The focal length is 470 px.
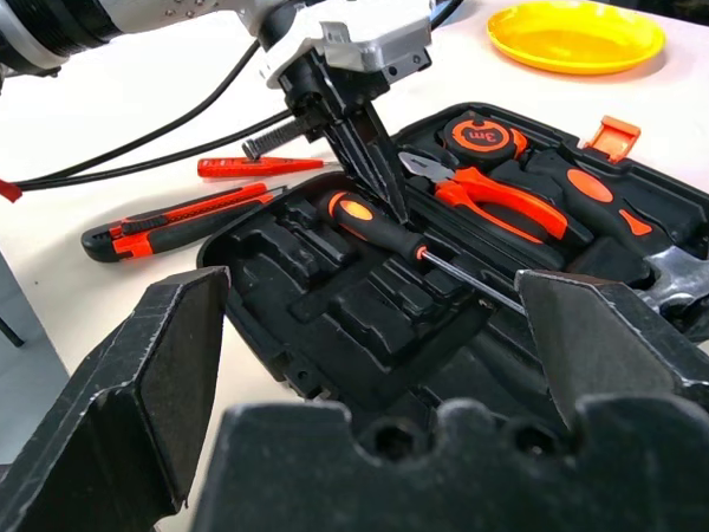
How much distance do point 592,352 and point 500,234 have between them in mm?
221

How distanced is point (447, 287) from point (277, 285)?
102 mm

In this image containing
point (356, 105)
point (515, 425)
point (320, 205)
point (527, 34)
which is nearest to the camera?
point (515, 425)

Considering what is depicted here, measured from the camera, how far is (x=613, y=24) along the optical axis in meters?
0.54

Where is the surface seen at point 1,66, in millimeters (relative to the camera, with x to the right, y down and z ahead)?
(-194, -110, 253)

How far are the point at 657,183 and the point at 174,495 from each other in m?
0.35

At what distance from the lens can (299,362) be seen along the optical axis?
0.768 ft

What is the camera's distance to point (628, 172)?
0.33 meters

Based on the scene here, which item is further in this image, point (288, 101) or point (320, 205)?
point (320, 205)

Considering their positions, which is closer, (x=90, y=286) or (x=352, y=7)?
(x=352, y=7)

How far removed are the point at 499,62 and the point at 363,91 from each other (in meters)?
0.33

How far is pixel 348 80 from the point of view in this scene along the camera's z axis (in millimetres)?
242

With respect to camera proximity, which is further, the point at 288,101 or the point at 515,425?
the point at 288,101

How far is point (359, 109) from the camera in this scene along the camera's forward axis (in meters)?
0.26

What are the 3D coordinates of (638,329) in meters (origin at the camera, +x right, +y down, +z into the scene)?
(0.039, 0.009, 0.065)

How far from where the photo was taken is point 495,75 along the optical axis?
493 millimetres

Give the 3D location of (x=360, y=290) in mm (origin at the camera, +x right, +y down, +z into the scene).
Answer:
(4, 14, 270)

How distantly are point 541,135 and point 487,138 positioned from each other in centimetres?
4.3

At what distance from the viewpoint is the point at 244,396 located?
0.808 ft

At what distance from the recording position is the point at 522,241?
282 millimetres

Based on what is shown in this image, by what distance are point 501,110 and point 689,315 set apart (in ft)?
0.69

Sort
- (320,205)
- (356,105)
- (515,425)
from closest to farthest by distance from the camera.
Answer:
1. (515,425)
2. (356,105)
3. (320,205)

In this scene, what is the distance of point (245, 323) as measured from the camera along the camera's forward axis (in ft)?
0.83
